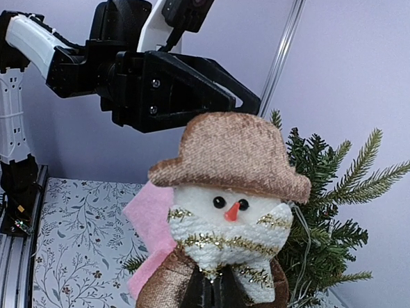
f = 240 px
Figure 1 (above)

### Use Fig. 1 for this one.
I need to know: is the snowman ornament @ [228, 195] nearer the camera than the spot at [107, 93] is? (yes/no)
Yes

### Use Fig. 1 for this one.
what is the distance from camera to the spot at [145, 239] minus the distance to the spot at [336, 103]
-20.0 inches

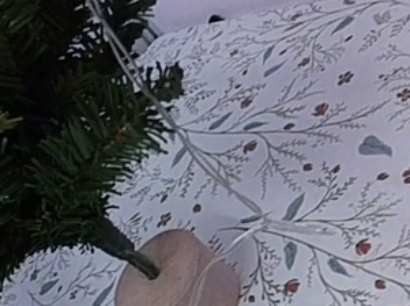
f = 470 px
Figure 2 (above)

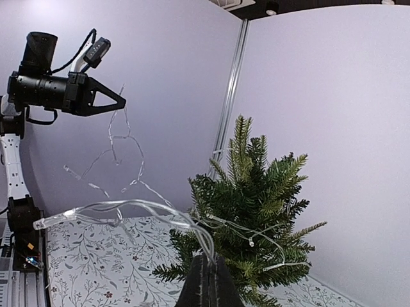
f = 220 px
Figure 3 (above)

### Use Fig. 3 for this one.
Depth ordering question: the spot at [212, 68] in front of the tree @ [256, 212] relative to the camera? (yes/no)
No

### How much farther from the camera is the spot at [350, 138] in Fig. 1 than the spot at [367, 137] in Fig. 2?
9.6 inches

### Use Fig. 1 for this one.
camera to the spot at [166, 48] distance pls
7.9 inches

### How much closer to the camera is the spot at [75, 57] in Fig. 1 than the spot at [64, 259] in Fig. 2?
9.8 inches

